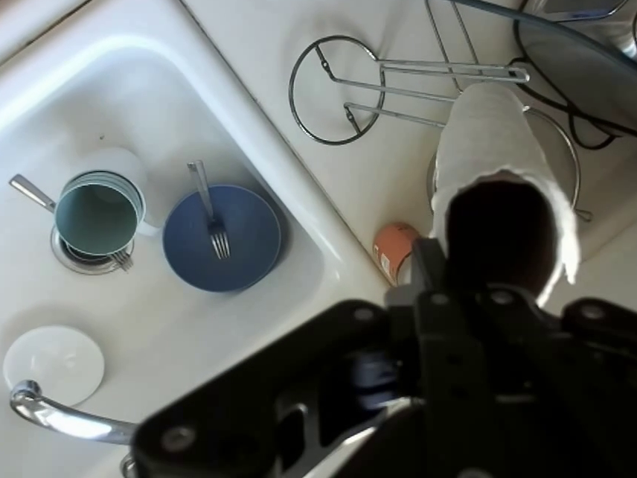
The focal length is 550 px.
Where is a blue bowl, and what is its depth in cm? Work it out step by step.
Position in the image: (250, 220)
Endpoints: (162, 238), (281, 238)
Span in pixels = 281 - 162 = 119 px
True span ~ 17.1 cm
Distance from the camera = focal length * true span / span in pixels = 550 * 17.1 / 119 = 79.0 cm
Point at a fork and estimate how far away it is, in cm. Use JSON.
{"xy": [216, 229], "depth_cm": 82.4}
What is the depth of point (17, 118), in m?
0.574
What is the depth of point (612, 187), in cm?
77.3
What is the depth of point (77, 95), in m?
0.745
